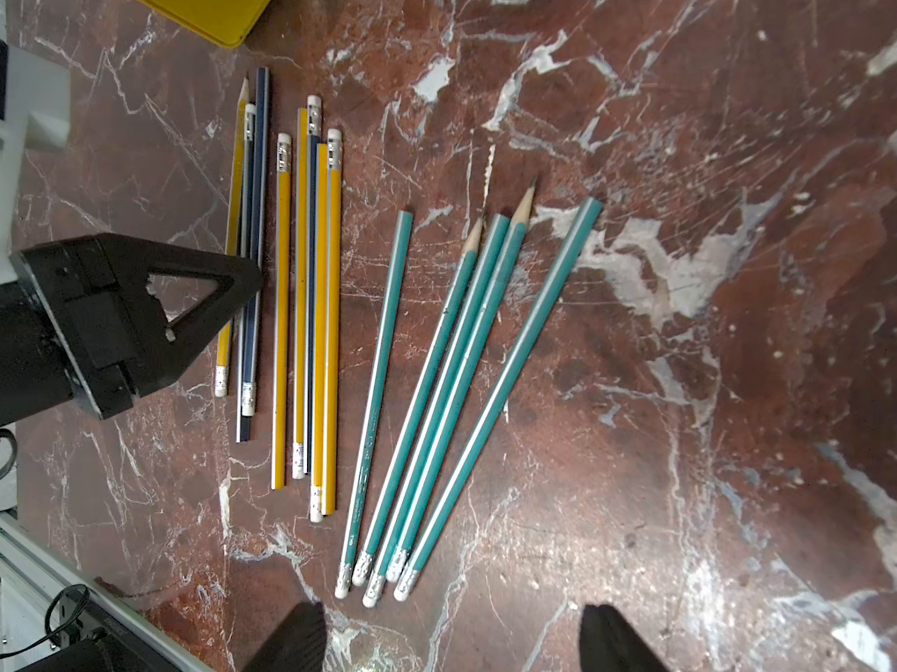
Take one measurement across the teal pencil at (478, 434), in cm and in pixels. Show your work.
True span ≈ 18.8 cm
Edge pixels: (397, 600), (595, 199)
Apparent span = sqrt((595 - 397)^2 + (600 - 199)^2) = 447 px
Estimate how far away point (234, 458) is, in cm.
29.3
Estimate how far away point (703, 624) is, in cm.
15.7
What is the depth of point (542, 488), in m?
0.185
